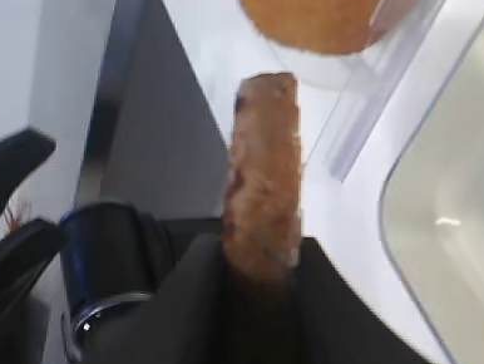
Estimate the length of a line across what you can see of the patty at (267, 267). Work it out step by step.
True span ≈ 1.1 cm
Edges: (228, 266), (294, 269)
Apparent span = sqrt((294 - 228)^2 + (269 - 266)^2) = 66 px
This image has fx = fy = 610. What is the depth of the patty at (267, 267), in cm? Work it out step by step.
Distance from the camera = focal length * true span / apparent span = 610 * 1.1 / 66 = 10.2 cm
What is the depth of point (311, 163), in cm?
39.2
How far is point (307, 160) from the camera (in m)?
0.400
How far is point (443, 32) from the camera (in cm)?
30.1
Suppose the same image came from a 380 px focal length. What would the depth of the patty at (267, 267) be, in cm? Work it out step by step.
Distance from the camera = focal length * true span / apparent span = 380 * 1.1 / 66 = 6.3 cm
